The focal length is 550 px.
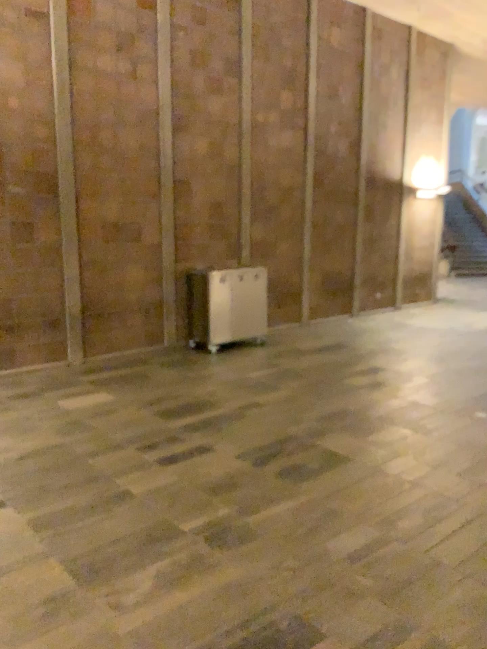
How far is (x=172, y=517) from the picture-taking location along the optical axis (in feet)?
9.57

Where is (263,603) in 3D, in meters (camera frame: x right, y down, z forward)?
(0.08, 1.16, 2.26)

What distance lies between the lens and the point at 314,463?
3.58 meters

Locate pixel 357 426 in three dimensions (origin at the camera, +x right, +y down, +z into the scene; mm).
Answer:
(877, 802, 4238)

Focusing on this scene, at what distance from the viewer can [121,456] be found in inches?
144

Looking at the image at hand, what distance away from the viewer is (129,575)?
8.00ft

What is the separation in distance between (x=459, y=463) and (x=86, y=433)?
103 inches

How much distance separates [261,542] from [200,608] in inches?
21.1

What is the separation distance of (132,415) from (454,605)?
2835 millimetres

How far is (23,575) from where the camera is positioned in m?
2.43

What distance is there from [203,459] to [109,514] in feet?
2.78

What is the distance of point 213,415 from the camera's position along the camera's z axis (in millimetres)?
4465

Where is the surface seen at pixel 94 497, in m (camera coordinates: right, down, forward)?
(-0.86, 1.00, 3.13)

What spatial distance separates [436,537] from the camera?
2.76 metres

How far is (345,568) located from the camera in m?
2.51

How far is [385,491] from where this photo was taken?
3.22m
